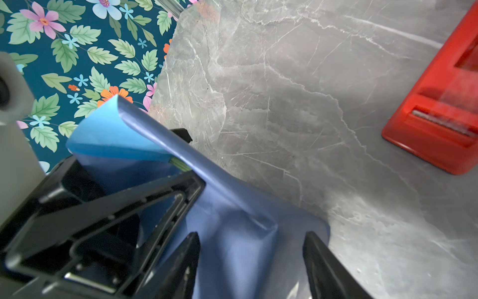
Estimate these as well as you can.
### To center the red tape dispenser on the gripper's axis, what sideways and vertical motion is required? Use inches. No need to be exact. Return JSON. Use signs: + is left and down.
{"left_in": -5, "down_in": -2}

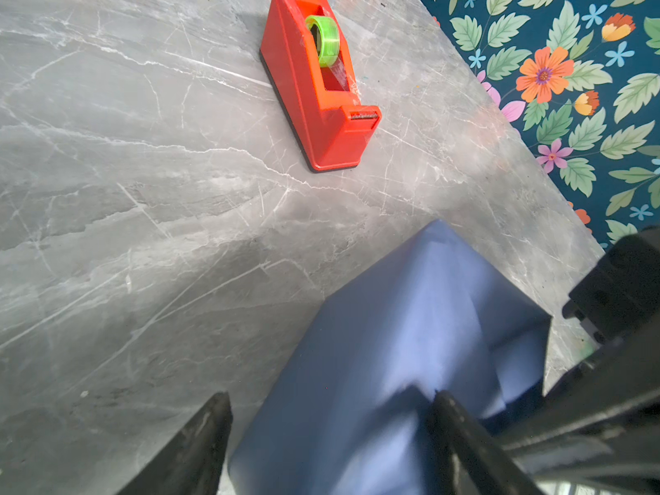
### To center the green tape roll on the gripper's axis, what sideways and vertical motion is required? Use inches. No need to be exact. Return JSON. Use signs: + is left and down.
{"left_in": 0, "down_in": -6}

